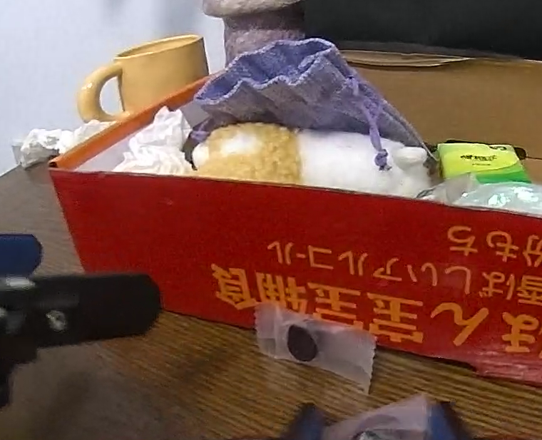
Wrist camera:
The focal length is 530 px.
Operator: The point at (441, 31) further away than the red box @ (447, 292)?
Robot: Yes.
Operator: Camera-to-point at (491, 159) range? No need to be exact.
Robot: 291 millimeters.
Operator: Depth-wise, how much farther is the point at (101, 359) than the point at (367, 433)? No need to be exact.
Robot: About 72 millimeters.
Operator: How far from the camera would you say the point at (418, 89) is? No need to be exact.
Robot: It's roughly 359 millimeters from the lens.
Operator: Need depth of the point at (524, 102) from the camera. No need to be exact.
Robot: That's 323 millimeters.
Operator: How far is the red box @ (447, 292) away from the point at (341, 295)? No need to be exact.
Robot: They're about 39 millimeters apart.
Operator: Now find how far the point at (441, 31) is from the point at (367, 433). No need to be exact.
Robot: Roughly 358 millimeters in a straight line.
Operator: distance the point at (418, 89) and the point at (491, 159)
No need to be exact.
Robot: Best guess: 93 millimeters.
